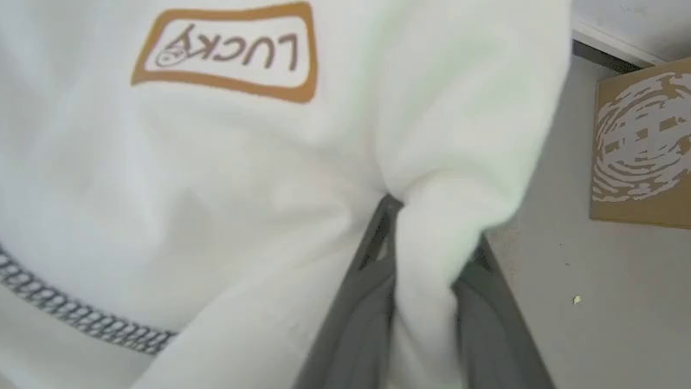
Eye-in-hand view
Prompt: what depth is the spot at pixel (652, 221) at
A) 423.8cm B) 110.4cm C) 216.3cm D) 56.3cm
Response: D

Prompt: Is it the spot at pixel (674, 316) or the spot at pixel (649, 136) that's closer to the camera?
A) the spot at pixel (649, 136) B) the spot at pixel (674, 316)
Response: A

Prompt: depth from camera for the spot at pixel (573, 295)
A) 64.0cm B) 104.7cm C) 39.1cm
Response: A

Prompt: Ranking the spot at pixel (537, 291) and the spot at pixel (676, 294) by distance from the camera, which comes out farther?
A) the spot at pixel (537, 291) B) the spot at pixel (676, 294)
Response: B

